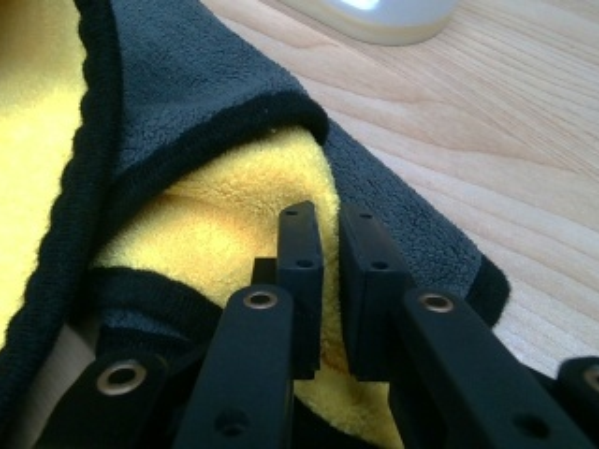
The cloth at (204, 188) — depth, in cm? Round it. 10 cm.
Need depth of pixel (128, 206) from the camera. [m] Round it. Somewhere near 0.10 m.
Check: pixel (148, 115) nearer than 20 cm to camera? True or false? true
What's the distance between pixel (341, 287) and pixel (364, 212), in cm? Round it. They're about 2 cm apart.
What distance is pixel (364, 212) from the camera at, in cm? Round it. About 10 cm.
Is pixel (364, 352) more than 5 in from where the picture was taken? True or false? false
